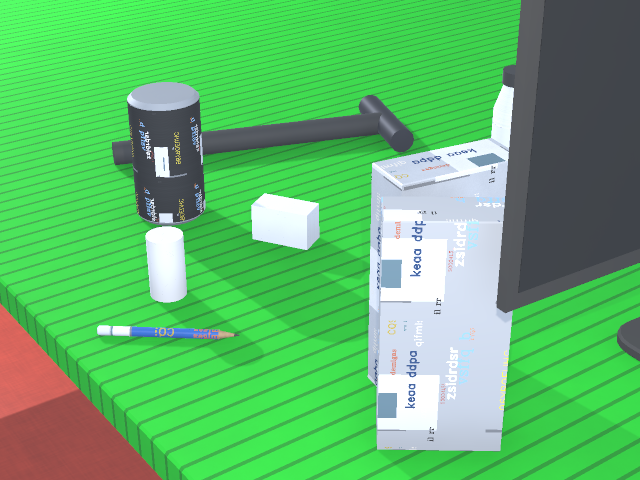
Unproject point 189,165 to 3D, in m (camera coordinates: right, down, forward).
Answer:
(-0.121, -0.069, 1.042)

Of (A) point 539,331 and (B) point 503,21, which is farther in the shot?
(B) point 503,21

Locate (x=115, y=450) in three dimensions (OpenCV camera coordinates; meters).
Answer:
(-0.333, 0.342, 1.831)

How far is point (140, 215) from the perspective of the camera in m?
1.071

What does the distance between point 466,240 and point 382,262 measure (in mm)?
53

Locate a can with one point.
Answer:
(167, 152)

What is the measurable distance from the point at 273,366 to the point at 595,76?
0.350m

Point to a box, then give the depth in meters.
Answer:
(441,325), 0.718 meters

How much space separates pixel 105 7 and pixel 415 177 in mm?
1096

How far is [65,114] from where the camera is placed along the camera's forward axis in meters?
1.320

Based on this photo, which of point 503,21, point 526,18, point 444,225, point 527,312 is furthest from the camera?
point 503,21

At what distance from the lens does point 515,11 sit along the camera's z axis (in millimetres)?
1687

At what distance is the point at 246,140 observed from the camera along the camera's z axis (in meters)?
1.207

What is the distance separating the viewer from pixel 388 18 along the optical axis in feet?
5.438

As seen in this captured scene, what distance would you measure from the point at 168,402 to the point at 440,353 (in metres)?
0.211

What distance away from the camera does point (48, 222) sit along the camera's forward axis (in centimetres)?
107.1

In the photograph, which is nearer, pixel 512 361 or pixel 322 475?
pixel 322 475

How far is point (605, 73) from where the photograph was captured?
0.630 meters

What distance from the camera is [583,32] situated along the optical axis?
608mm
